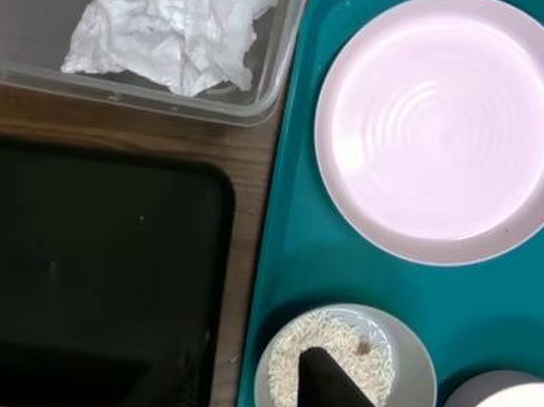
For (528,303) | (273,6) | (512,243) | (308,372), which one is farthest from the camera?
(528,303)

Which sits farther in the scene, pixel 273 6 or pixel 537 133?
pixel 537 133

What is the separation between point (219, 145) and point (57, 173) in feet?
0.396

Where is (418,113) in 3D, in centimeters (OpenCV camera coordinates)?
(10.4, -6.4, 34.3)

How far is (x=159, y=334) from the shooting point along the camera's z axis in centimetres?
35.6

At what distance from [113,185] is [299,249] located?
0.476 feet

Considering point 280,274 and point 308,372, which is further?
point 280,274

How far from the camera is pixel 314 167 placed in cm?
34.9

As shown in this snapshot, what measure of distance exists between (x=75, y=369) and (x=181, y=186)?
162mm

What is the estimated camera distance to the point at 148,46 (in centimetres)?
28.7

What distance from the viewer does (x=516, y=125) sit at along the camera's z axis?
1.134 ft

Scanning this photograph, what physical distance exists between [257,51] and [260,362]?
8.43 inches

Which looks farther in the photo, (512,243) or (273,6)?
(512,243)

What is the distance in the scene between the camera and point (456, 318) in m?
0.364

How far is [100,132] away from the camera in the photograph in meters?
0.343

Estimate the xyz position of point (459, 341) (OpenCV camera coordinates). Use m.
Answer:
(0.141, 0.104, 0.365)

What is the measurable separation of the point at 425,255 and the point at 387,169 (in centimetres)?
6.7

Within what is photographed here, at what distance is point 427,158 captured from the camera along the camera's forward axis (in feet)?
1.138

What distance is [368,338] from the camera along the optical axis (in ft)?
1.151

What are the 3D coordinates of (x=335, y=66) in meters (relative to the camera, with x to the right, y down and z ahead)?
(0.042, -0.093, 0.323)

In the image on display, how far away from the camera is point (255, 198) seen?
353 mm

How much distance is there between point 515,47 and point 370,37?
0.329 feet

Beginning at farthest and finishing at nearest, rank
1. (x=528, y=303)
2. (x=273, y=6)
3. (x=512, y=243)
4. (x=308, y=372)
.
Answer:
(x=528, y=303) > (x=512, y=243) > (x=273, y=6) > (x=308, y=372)
